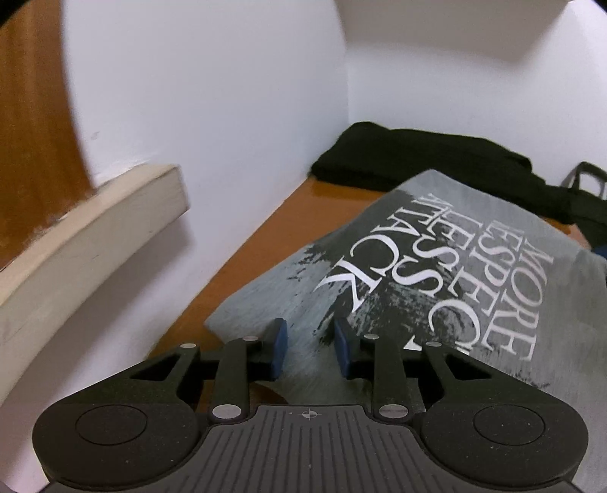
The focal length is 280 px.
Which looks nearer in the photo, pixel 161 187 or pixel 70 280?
pixel 70 280

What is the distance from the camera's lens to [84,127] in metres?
0.11

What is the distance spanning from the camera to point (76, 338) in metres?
0.12

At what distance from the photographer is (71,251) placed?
0.298 ft

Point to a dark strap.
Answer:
[586, 178]

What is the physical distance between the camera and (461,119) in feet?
1.56

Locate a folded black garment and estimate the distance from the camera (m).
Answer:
(417, 159), 0.386 m

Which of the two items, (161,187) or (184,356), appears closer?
(184,356)

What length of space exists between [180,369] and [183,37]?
0.22 meters

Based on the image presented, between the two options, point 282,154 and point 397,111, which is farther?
point 397,111

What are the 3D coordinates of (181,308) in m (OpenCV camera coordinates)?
(-0.106, 0.043, 0.215)

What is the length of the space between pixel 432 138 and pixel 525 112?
0.821 feet

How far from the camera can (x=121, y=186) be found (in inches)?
4.85

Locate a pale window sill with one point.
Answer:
(95, 235)

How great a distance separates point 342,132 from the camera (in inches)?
20.46

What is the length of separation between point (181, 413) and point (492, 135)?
660 mm

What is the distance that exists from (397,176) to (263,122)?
0.18 m

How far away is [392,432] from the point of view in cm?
5.1

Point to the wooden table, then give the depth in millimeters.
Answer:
(262, 247), 265 millimeters

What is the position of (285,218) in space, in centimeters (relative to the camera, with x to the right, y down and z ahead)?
(-2.6, -4.1, 30.7)

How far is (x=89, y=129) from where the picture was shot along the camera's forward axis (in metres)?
0.11

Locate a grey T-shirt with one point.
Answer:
[266, 288]
